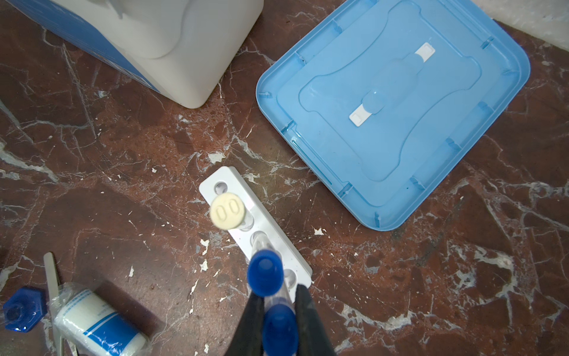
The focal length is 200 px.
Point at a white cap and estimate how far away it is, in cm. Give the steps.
Position in the image: (227, 212)
Edges: (221, 193), (232, 228)
Size in the image = sqrt((232 - 221)**2 + (228 - 193)**2) = 37 px
Physical size ~ 1.5 cm
Depth = focal length * physical size / size in the image = 200 * 1.5 / 37 = 8.1 cm
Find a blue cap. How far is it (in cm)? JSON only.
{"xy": [264, 273], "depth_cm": 8.3}
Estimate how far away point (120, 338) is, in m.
0.198
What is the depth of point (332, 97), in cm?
27.2
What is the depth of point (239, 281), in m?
0.236
